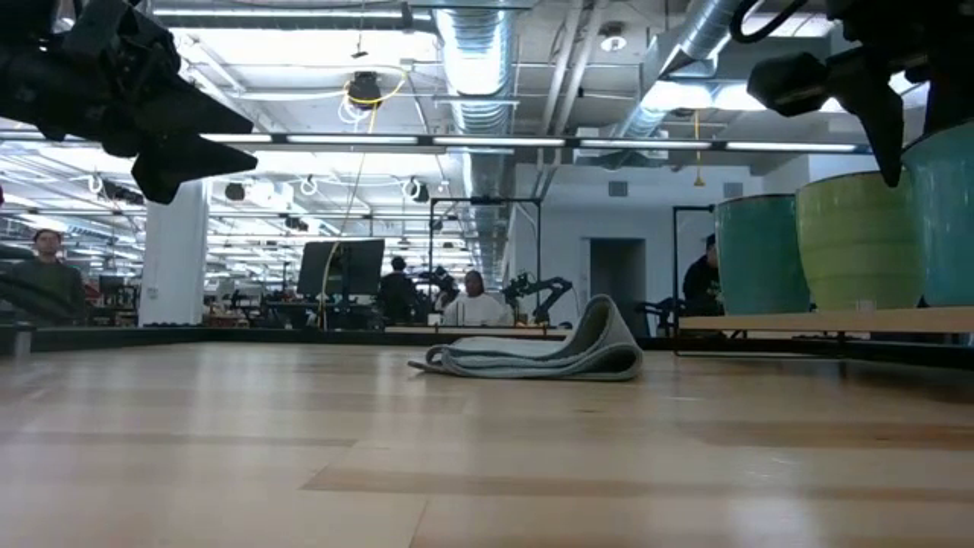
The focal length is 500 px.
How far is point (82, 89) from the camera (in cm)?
32.1
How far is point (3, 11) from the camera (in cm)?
35.6
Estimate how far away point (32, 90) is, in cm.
34.9
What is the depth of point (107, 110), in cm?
36.4
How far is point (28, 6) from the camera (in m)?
0.358
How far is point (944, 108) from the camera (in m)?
0.289
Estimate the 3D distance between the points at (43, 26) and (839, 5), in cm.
54.5
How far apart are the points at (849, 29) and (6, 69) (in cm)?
57.0
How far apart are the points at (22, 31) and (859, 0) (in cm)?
55.9
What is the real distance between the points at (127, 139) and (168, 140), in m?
0.031
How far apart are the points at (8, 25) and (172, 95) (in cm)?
12.2
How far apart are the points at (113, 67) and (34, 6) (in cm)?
9.5
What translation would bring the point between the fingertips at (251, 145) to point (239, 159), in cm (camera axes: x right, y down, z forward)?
-1.8, 0.8, 1.6
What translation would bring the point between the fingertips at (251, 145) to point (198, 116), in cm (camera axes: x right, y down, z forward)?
-1.9, -1.0, -4.4
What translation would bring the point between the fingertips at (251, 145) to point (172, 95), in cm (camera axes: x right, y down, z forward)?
-3.7, -2.6, -4.5
